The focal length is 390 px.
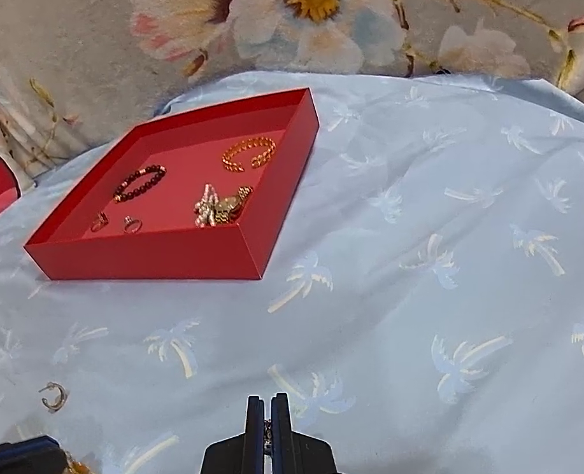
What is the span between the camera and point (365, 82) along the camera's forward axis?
1.548ft

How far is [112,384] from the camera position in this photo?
215 mm

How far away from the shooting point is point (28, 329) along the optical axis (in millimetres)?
285

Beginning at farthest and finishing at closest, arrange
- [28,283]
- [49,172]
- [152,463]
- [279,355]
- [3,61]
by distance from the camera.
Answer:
1. [49,172]
2. [3,61]
3. [28,283]
4. [279,355]
5. [152,463]

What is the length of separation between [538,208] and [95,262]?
0.37 m

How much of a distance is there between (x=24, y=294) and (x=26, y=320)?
57 mm

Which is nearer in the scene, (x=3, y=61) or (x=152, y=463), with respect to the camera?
(x=152, y=463)

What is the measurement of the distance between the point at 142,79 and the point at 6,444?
562 millimetres

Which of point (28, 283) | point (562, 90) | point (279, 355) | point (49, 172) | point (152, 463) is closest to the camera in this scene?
point (152, 463)

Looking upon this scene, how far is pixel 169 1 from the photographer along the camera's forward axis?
456 mm

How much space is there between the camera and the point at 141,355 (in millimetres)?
233

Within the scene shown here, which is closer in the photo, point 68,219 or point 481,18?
point 68,219

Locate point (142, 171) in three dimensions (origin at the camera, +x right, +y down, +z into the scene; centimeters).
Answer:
(-18.4, -8.7, 46.5)

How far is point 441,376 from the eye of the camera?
0.18 meters

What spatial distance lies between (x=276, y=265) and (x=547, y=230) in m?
0.21

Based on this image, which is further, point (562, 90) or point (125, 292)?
point (562, 90)

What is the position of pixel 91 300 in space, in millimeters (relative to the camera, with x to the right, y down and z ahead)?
(-168, 48, 297)

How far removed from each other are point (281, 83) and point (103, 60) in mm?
288

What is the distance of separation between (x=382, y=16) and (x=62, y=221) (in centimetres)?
45.4

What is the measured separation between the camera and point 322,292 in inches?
9.77

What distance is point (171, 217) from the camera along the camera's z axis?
0.37m

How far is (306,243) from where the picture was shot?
0.29 meters

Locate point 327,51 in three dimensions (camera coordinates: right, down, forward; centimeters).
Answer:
(5.1, -25.6, 49.7)
